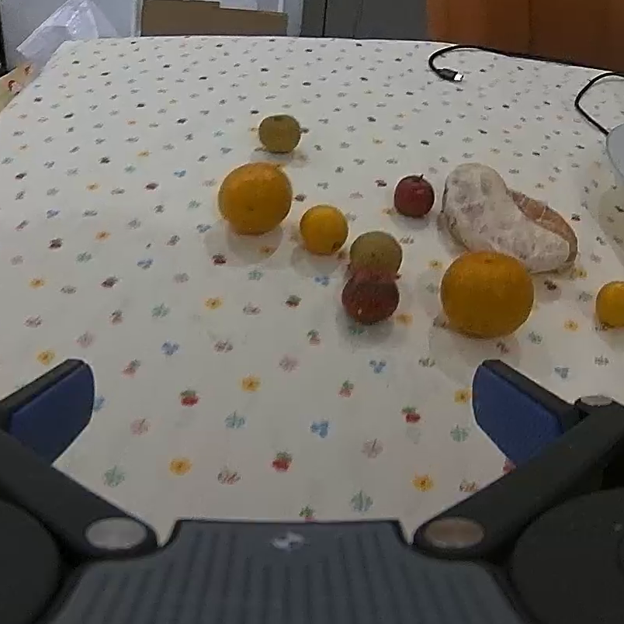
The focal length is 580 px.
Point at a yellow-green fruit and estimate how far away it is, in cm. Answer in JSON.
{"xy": [376, 251], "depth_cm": 27.6}
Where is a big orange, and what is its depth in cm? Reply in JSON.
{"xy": [255, 195], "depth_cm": 29.6}
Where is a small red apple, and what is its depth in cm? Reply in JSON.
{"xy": [415, 195], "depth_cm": 32.9}
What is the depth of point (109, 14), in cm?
170.4
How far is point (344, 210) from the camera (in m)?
0.338
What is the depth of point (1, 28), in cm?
168.8
